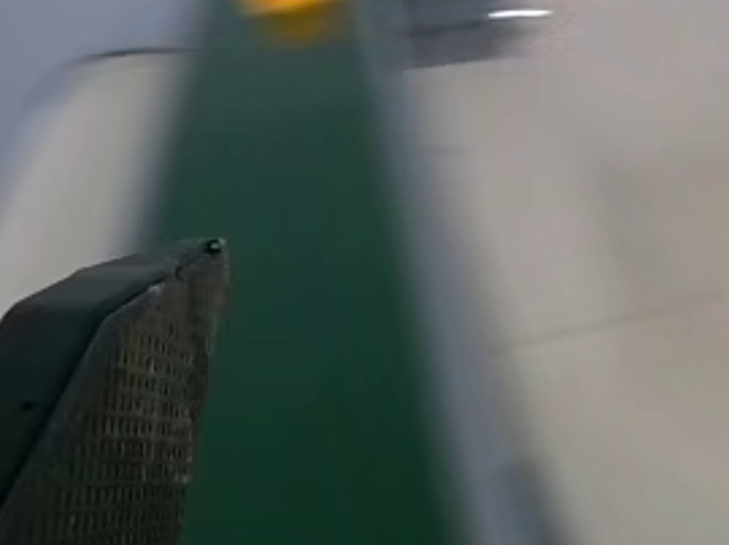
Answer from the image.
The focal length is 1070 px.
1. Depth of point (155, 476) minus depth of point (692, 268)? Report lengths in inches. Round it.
-11
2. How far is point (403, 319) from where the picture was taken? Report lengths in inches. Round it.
10
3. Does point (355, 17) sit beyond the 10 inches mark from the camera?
yes
